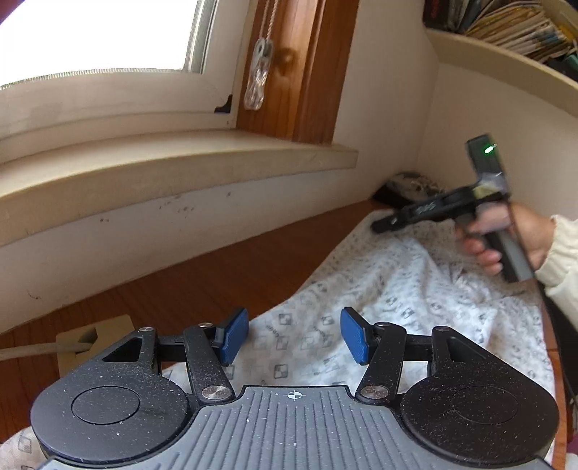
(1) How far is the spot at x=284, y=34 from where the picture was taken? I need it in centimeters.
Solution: It's roughly 24.7 cm from the lens.
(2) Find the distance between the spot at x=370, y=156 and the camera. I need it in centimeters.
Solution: Maybe 50.2 cm.
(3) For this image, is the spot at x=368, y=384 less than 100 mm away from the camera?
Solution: Yes.
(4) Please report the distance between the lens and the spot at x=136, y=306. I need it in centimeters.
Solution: I'd say 18.5 cm.
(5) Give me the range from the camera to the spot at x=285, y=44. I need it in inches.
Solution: Around 9.9 in.
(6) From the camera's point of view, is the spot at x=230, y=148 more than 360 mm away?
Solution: No.
